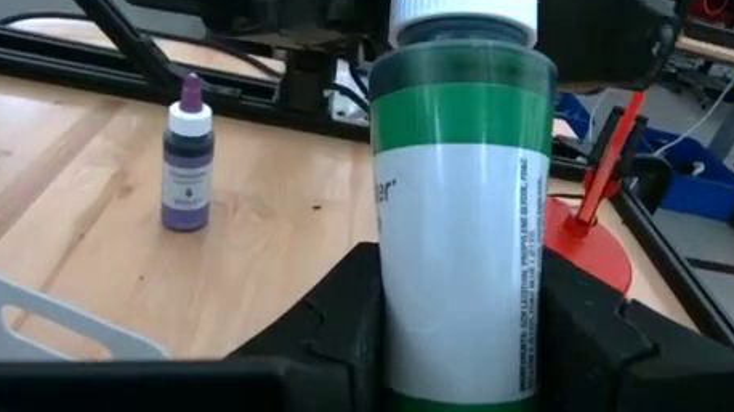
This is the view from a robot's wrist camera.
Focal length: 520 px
The purple bottle has a depth from the camera of 34.2 centimeters.
Measured end to end, the purple bottle is approximately 11.6 centimeters.
A gripper closing on the purple bottle needs an opening of about 3.1 centimeters.
